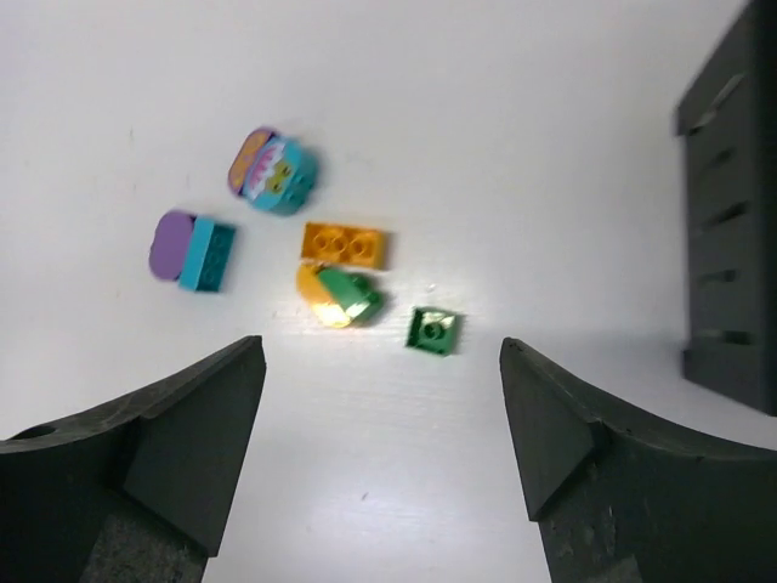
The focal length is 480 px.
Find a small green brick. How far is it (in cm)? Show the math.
Pixel: (432, 333)
Opposite edges: (410, 324), (457, 336)
Size in the image = sqrt((457 - 410)^2 + (336 - 324)^2) = 49 px
Actual size ≈ 3.6 cm
Distance = focal length * actual size / size in the image = 480 * 3.6 / 49 = 35.3 cm
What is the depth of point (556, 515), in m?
0.097
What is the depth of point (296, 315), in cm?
40.6
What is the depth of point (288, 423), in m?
0.403
